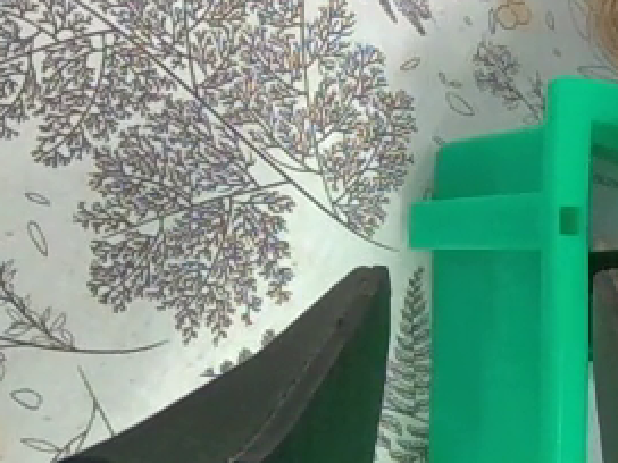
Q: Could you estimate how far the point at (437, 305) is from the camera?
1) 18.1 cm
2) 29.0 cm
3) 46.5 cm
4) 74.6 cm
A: 2) 29.0 cm
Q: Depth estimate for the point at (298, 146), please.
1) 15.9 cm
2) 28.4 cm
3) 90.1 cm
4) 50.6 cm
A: 2) 28.4 cm
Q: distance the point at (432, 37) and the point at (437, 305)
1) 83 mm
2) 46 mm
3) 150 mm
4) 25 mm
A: 1) 83 mm
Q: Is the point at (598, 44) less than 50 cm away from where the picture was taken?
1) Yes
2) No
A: 1) Yes
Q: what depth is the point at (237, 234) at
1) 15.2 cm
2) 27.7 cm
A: 2) 27.7 cm
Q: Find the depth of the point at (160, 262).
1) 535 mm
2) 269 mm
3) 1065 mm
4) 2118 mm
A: 2) 269 mm
